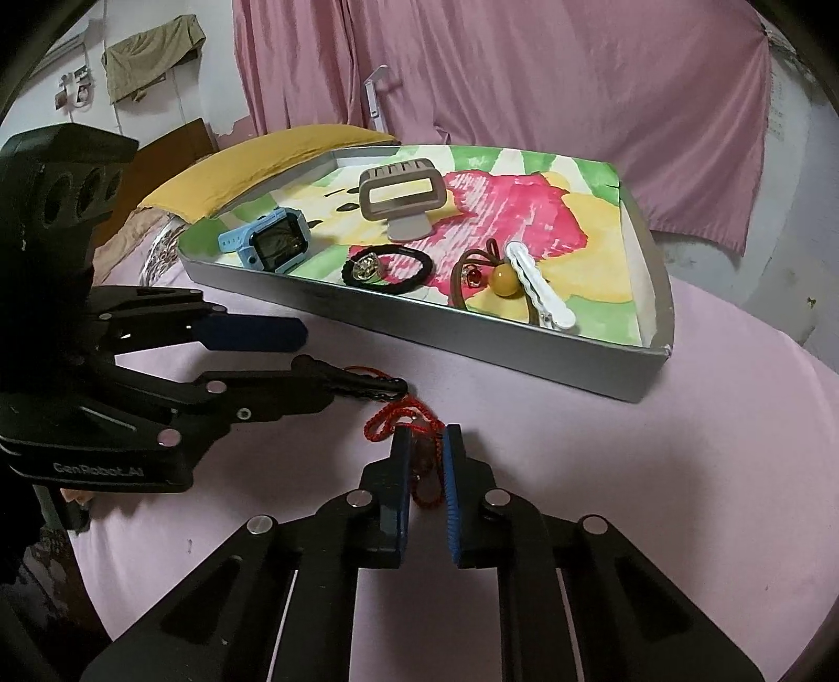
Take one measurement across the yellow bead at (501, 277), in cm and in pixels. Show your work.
Real span ≈ 1.9 cm
Opposite edges: (497, 266), (510, 298)
Span in the image = √((510 - 497)² + (298 - 266)²) = 35 px
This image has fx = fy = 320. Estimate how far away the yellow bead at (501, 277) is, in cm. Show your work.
Depth = focal length × real span / span in the image = 320 × 1.9 / 35 = 17.4 cm
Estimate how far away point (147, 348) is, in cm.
11.3
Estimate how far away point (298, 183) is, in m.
0.320
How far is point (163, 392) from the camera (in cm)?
7.5
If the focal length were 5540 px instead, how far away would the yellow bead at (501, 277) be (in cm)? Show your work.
Depth = focal length × real span / span in the image = 5540 × 1.9 / 35 = 300.7 cm
